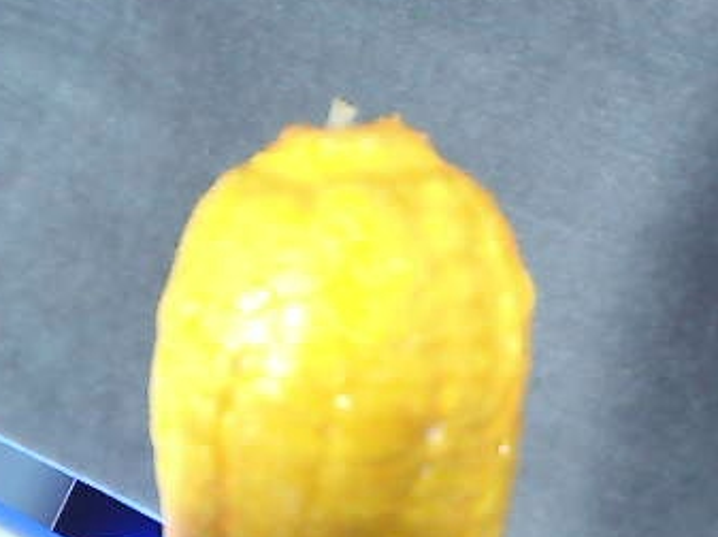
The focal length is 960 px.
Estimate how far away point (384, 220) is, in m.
0.09
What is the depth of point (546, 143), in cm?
29.2
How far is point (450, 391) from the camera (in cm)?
9.4
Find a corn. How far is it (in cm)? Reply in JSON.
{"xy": [341, 367], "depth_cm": 9.1}
